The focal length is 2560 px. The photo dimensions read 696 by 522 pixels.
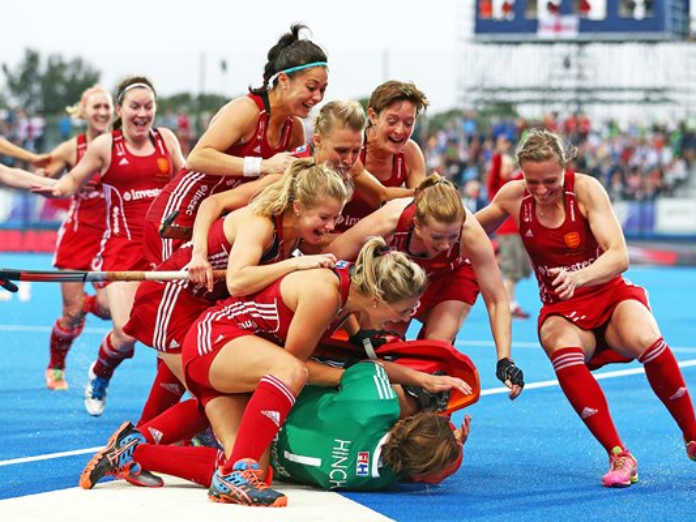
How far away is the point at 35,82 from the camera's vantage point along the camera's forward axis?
7019cm

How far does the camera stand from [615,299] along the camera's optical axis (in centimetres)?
1219

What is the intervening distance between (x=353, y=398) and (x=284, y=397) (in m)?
0.62

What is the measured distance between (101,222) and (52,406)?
2492mm

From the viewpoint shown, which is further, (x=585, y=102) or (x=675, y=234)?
(x=585, y=102)

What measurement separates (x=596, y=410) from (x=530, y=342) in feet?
39.6

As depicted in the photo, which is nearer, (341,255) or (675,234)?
(341,255)

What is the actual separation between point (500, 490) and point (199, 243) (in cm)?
181

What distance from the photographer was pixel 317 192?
34.7 ft

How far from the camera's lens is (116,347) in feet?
48.7

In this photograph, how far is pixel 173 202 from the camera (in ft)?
42.2

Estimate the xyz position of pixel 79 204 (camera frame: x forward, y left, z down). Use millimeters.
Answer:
(17888, 1881, -397)

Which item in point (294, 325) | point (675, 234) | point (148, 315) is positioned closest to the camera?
point (294, 325)

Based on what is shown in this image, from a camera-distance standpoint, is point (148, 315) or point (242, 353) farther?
point (148, 315)

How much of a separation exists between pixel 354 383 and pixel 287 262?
599mm

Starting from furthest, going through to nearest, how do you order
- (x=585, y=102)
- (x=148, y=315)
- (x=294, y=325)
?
(x=585, y=102) > (x=148, y=315) > (x=294, y=325)

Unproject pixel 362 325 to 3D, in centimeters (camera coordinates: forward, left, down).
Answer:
(1097, -6, 28)

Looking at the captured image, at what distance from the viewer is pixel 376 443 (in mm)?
10546

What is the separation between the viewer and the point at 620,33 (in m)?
71.1

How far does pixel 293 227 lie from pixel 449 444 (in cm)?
117

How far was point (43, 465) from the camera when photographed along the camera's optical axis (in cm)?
1163

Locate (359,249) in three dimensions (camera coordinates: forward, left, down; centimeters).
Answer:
(1173, -5, -5)

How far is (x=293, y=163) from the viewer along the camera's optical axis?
11.0 meters
